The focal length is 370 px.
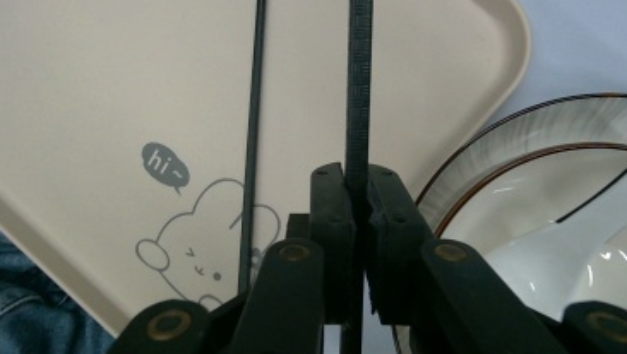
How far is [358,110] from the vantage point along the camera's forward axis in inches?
3.36

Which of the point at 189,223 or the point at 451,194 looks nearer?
the point at 451,194

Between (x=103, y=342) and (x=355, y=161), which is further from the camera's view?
(x=103, y=342)

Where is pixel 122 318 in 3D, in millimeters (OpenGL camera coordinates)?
(-106, -79, -209)

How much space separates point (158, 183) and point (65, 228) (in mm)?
63

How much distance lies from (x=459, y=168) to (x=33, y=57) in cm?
24.3

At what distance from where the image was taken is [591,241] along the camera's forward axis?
0.136m

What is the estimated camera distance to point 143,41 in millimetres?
208

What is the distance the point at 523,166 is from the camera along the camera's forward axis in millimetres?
124

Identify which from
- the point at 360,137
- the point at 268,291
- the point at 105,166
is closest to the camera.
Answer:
the point at 268,291

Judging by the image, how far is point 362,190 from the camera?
0.289 ft

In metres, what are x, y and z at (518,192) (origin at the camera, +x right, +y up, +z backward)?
(0.076, -0.006, -0.136)

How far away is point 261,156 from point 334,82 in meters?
0.056

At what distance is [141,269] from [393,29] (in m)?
0.191

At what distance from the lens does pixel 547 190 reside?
0.135 m

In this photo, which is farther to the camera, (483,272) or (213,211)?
(213,211)

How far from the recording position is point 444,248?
0.072 meters

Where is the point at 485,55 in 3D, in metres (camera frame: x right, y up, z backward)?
(0.088, 0.062, -0.186)

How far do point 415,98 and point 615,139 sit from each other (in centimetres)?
9.1

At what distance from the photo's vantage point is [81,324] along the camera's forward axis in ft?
0.967

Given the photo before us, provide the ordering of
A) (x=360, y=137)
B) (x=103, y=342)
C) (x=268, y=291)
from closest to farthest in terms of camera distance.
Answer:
1. (x=268, y=291)
2. (x=360, y=137)
3. (x=103, y=342)

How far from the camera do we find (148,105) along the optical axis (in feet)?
0.685

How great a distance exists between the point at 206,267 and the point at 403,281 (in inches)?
6.14
